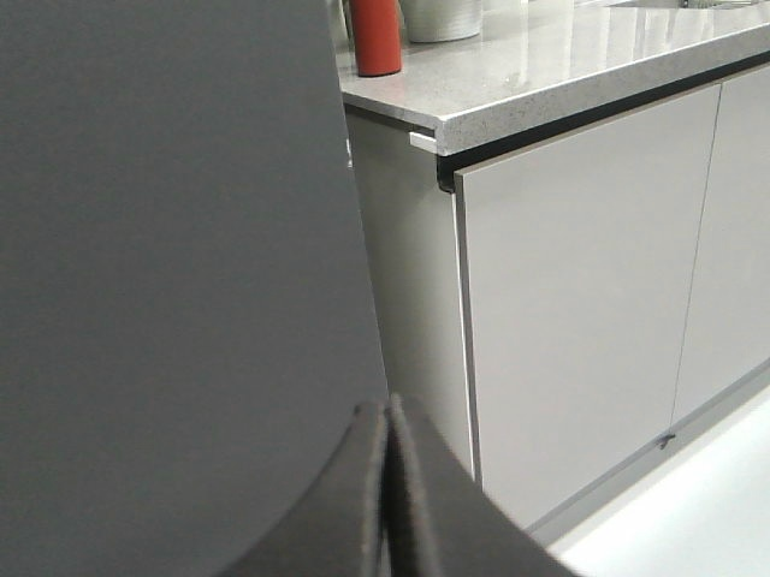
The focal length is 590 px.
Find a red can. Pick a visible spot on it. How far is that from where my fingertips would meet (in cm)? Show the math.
Where the fingertips would meet: pixel (393, 435), depth ≈ 11.7 cm
Red can: pixel (375, 17), depth ≈ 84.7 cm
Forward = object depth − fingertip depth = 84.7 − 11.7 = 73.0 cm
Right of the fingertips ≈ -2.0 cm
Down from the fingertips ≈ -40.2 cm
Distance = √(forward² + right² + down²) = √(73.0² + (-2.0)² + (-40.2)²) = 83.4 cm
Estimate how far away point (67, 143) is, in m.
0.389
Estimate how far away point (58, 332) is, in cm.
42.8
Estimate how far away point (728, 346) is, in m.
1.227
